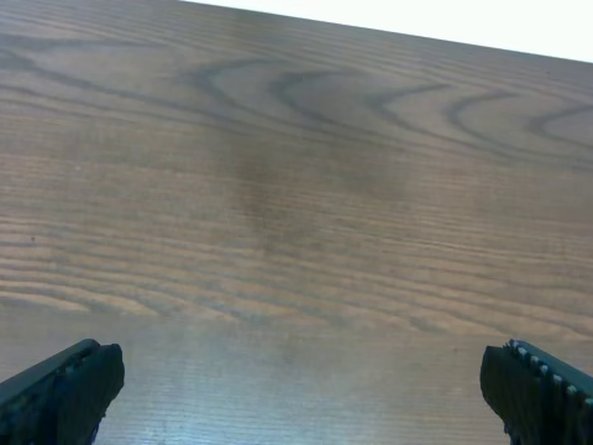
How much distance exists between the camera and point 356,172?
43.2cm

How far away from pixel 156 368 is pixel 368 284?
214 mm

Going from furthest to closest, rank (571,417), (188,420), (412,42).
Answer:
(412,42)
(188,420)
(571,417)

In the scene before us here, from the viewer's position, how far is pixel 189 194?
40.5 cm

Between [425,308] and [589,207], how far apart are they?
0.792 ft

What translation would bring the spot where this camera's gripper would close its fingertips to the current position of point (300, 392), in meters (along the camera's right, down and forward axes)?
(0.003, 0.123, 0.274)

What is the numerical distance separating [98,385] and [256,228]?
1.055 feet

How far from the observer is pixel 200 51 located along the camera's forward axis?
17.69 inches

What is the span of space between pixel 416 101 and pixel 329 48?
0.394 ft

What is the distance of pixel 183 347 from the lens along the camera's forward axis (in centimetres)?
36.8

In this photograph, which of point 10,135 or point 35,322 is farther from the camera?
point 10,135

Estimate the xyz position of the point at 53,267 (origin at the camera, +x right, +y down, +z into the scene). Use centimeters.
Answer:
(-22.4, 4.2, 37.3)

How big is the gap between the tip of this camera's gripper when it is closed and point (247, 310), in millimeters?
295

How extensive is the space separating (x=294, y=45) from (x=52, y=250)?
1.100ft

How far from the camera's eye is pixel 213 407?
1.173 ft

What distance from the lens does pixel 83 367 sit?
0.260 feet

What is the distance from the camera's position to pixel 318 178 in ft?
1.395

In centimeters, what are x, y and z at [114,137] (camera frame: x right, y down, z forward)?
(-18.6, -8.6, 41.2)

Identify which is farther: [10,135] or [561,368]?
[10,135]

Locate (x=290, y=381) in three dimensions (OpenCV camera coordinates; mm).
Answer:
(-5, 147, 370)

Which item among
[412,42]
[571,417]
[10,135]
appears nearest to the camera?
[571,417]

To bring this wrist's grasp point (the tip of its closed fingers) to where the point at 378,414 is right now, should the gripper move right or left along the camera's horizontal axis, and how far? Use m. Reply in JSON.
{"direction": "right", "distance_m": 0.076}

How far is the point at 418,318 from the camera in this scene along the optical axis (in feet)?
1.308

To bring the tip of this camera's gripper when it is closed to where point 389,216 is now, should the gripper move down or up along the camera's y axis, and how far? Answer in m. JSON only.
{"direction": "up", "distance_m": 0.040}

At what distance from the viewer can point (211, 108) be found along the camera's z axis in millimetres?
433

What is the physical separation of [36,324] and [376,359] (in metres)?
0.312

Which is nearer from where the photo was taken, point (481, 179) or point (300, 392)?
point (300, 392)
